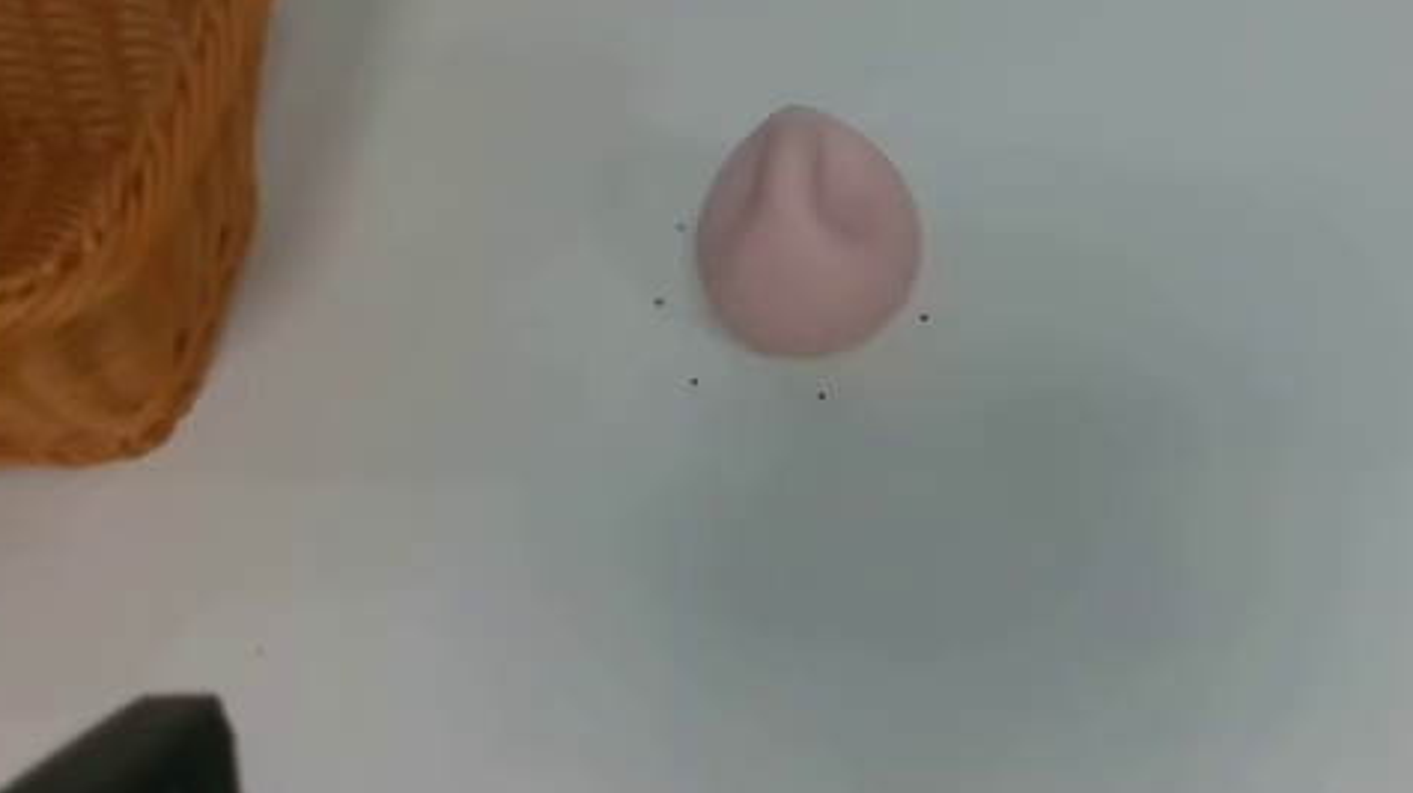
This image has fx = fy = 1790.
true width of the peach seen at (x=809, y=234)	6.6 centimetres
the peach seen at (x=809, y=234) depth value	48.2 centimetres
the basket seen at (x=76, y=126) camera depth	57.3 centimetres
